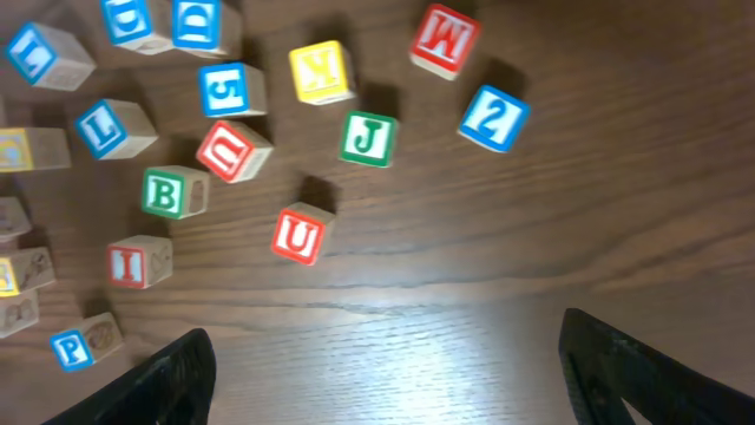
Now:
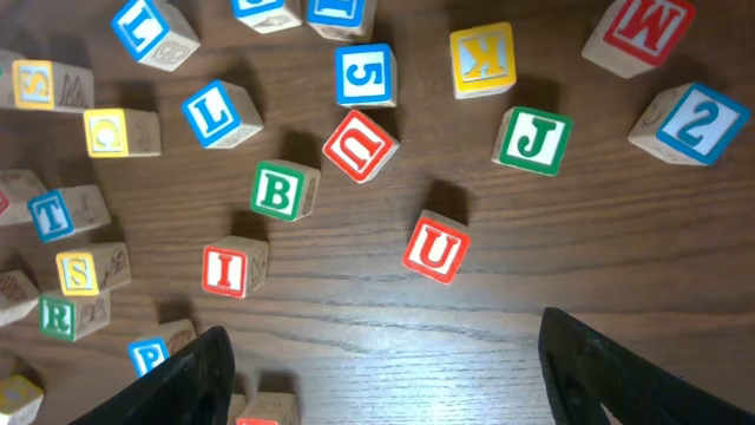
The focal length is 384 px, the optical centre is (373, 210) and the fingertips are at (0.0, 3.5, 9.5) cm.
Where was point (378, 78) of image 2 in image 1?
[236, 92]
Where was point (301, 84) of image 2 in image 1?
[186, 98]
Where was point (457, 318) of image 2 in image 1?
[335, 295]
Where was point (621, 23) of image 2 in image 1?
[422, 37]
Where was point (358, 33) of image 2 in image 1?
[221, 53]
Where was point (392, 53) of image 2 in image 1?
[251, 70]
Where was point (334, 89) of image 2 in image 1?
[202, 103]
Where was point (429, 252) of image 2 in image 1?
[292, 239]
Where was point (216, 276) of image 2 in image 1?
[120, 271]
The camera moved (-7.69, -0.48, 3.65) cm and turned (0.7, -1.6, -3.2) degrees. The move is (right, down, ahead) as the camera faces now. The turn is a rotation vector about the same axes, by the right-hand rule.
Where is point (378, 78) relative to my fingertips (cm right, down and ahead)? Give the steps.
Match in image 1: (236, 92)
Lens distortion: small
Corrected for the turn = (236, 92) rotated by (-0.7, 1.6, 3.2) degrees = (255, 91)
Shift in x = 255 − 378 = -123 px
Pixels from centre = 255 − 373 = -118 px
Depth = (focal length × move right − pixels from centre × move ahead) ÷ shift = (384 × (-7.69) − (-118) × 3.65) ÷ (-123) = (-2952.96 − (-430.7)) ÷ (-123) = -2522.26 ÷ (-123) = 20.5 cm
Right of the camera = (x − centre x) × depth ÷ focal length = (378 − 373) × 20.5 ÷ 384 = 0.3 cm
Down from the camera = (y − centre y) × depth ÷ focal length = (78 − 210) × 20.5 ÷ 384 = -7.0 cm
From the fingertips = (right, down, depth) − fingertips = (0.3, -7.0, 20.5) − (0.0, 3.5, 9.5) = (0.3, -10.5, 11.0) cm
Would closing now pinch that exact spot? no
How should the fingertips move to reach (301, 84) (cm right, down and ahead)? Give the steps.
Match in image 1: (186, 98)
Lens distortion: small
Corrected for the turn = (186, 98) rotated by (-0.7, 1.6, 3.2) degrees = (206, 95)
Shift in x = 206 − 301 = -95 px
Pixels from centre = 206 − 373 = -167 px
Depth = (focal length × move right − pixels from centre × move ahead) ÷ shift = (384 × (-7.69) − (-167) × 3.65) ÷ (-95) = (-2952.96 − (-609.55)) ÷ (-95) = -2343.41 ÷ (-95) = 24.7 cm
Right of the camera = (x − centre x) × depth ÷ focal length = (301 − 373) × 24.7 ÷ 384 = -4.6 cm
Down from the camera = (y − centre y) × depth ÷ focal length = (84 − 210) × 24.7 ÷ 384 = -8.1 cm
From the fingertips = (right, down, depth) − fingertips = (-4.6, -8.1, 24.7) − (0.0, 3.5, 9.5) = (-4.6, -11.6, 15.2) cm
Would closing now pinch that exact spot? no
